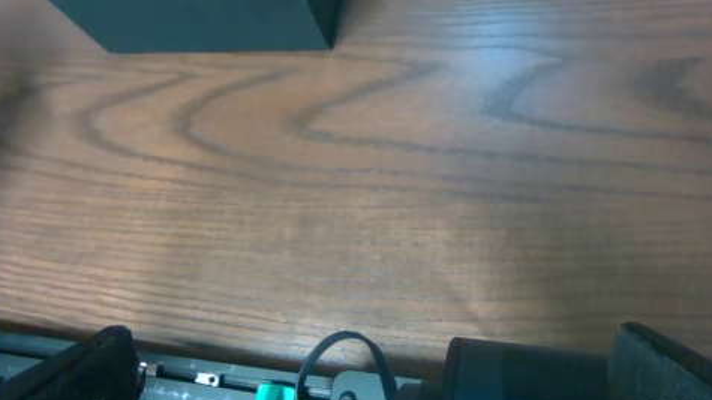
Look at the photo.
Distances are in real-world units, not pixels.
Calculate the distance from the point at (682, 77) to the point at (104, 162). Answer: 16.1 inches.
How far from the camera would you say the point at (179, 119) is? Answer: 14.8 inches.
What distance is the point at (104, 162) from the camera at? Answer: 14.9 inches.
